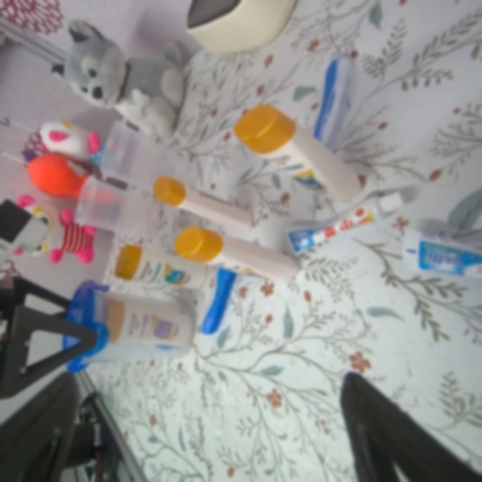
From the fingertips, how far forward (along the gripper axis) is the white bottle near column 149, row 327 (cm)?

18.3 cm

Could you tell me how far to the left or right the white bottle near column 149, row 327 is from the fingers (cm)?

left by 7.6 cm

